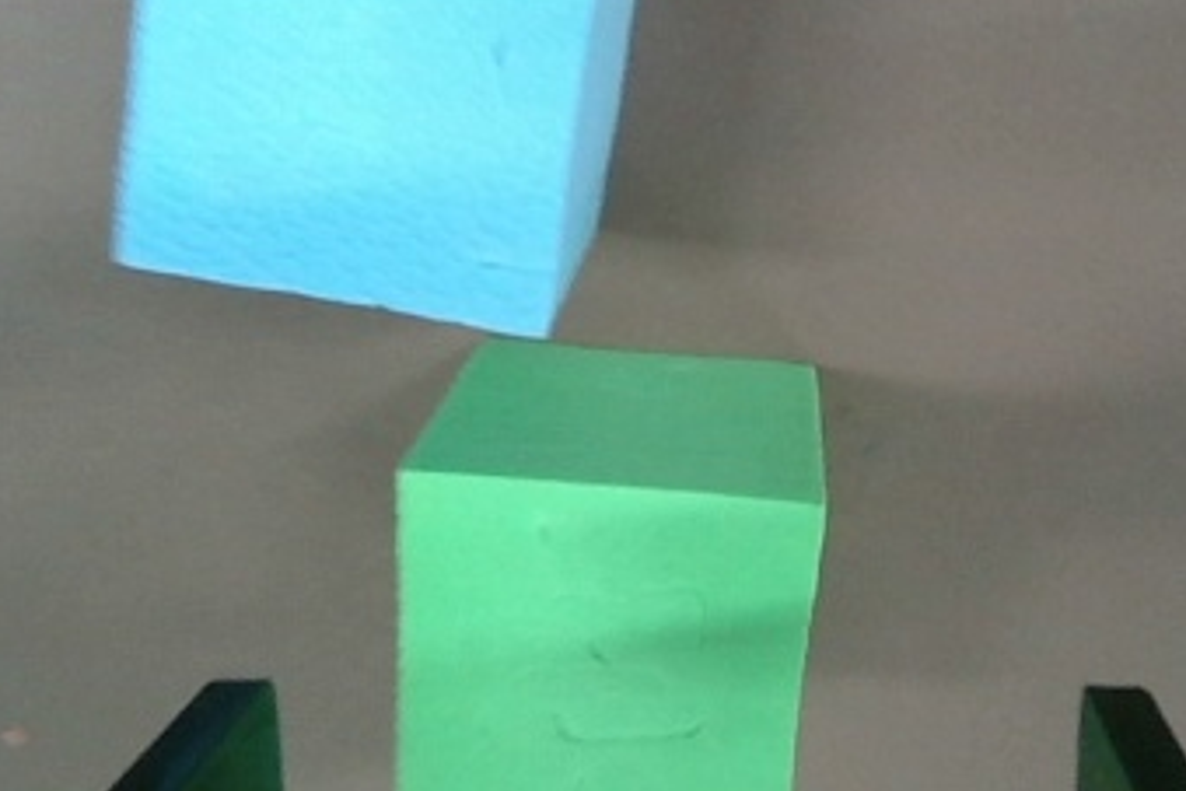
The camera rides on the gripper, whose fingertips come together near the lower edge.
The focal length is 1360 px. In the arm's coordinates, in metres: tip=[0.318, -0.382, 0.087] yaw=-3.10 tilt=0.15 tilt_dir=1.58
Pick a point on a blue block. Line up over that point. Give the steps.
Blue block: at (376, 40)
Where the gripper would land: (693, 621)
Gap right in the picture: about -0.038 m
Gap up in the picture: about 0.086 m
Picture right, in the arm's axes = (cos(yaw), sin(yaw)) = (cos(-3.10), sin(-3.10)) = (-0.999, -0.042)
Picture up, in the arm's axes = (-sin(yaw), cos(yaw)) = (0.042, -0.999)
Move = gap right * picture right + gap up * picture up = -0.038 * (-0.999, -0.042) + 0.086 * (0.042, -0.999) = (0.042, -0.084) m
Target = tip + move = (0.318, -0.382) + (0.042, -0.084) = (0.360, -0.466) m
Length of the move = sqrt(0.042^2 + (-0.084)^2) = 0.094 m
Lined up already (within 0.02 m)? 0.094 >= 0.02, so no
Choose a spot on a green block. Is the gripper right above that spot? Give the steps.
Green block: at (606, 547)
Where the gripper would land: (693, 621)
Gap right in the picture: about -0.011 m
Gap up in the picture: about 0.012 m
Picture right, in the arm's axes = (cos(yaw), sin(yaw)) = (cos(-3.10), sin(-3.10)) = (-0.999, -0.042)
Picture up, in the arm's axes = (-sin(yaw), cos(yaw)) = (0.042, -0.999)
Move = gap right * picture right + gap up * picture up = -0.011 * (-0.999, -0.042) + 0.012 * (0.042, -0.999) = (0.011, -0.012) m
Target = tip + move = (0.318, -0.382) + (0.011, -0.012) = (0.329, -0.394) m
Length of the move = sqrt(0.011^2 + (-0.012)^2) = 0.016 m
Lined up (within 0.02 m)? 0.016 < 0.02, so yes
